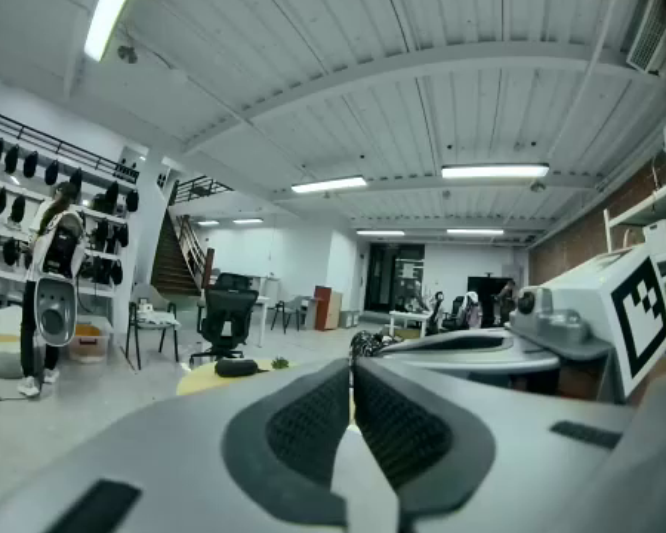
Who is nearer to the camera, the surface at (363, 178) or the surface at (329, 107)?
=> Measured from the camera, the closer of the surface at (363, 178) and the surface at (329, 107) is the surface at (329, 107).
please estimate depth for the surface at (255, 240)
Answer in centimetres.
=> The distance between the lens and the surface at (255, 240) is 558 cm.
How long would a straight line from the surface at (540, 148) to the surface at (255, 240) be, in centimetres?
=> The Euclidean distance from the surface at (540, 148) to the surface at (255, 240) measures 586 cm.
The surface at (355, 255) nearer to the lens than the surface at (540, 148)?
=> no
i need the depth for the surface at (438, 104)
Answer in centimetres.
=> In camera coordinates, the surface at (438, 104) has a depth of 165 cm.
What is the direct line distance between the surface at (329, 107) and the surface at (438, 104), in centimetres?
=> The 3D distance between the surface at (329, 107) and the surface at (438, 104) comes to 110 cm.
